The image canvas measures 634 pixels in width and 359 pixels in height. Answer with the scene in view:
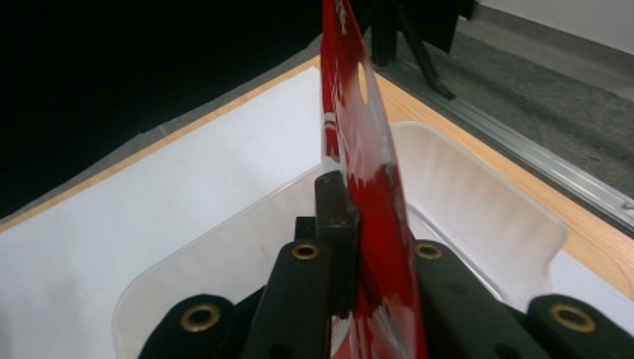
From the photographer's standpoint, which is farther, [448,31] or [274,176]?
[448,31]

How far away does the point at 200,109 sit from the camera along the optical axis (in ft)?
4.14

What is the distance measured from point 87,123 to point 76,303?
93.9 centimetres

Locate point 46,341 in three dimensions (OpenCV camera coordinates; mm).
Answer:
(-228, 136, 275)

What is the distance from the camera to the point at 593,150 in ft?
3.51

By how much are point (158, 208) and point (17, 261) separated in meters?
0.15

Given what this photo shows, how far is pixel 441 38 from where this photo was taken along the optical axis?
3.981ft

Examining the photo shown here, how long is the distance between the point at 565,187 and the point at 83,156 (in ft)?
5.10

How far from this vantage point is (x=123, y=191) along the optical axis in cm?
36.4

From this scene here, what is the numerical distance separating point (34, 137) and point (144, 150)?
841 millimetres

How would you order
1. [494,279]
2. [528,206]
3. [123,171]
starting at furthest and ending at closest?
[123,171] > [494,279] > [528,206]

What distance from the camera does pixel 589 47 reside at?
4.206 ft

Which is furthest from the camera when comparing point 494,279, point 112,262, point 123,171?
point 123,171

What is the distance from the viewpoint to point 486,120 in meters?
1.20

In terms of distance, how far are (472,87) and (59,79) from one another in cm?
141.0

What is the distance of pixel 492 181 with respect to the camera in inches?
7.99

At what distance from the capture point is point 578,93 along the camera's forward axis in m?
1.22

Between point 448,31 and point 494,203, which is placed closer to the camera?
point 494,203

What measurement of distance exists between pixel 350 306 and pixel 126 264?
0.29m

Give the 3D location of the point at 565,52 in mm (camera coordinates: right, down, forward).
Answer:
(1031, -529, 1356)

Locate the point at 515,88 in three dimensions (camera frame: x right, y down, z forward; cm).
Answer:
(77.9, -35.7, 128.4)

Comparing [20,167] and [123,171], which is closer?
[123,171]

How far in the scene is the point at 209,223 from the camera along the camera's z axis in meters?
0.32
